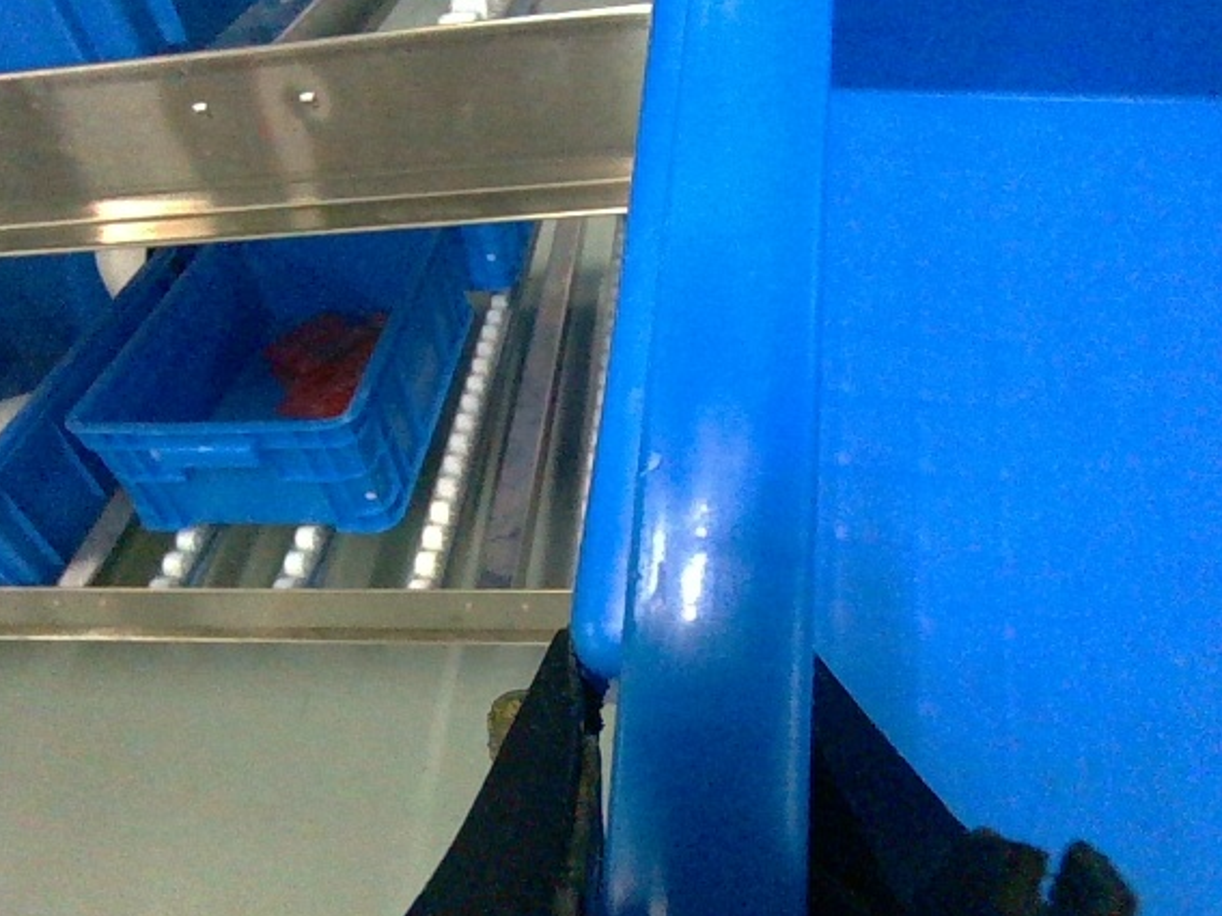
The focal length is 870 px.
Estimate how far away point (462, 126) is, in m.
0.432
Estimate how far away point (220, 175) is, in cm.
46.5
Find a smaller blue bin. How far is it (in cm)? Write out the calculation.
Pixel: (289, 468)
Edge pixels: (98, 381), (449, 381)
Span in the image = 449 − 98 = 351 px
Real span ≈ 37.6 cm
Depth = focal length × real span / span in the image = 870 × 37.6 / 351 = 93.2 cm
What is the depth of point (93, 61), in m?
0.431
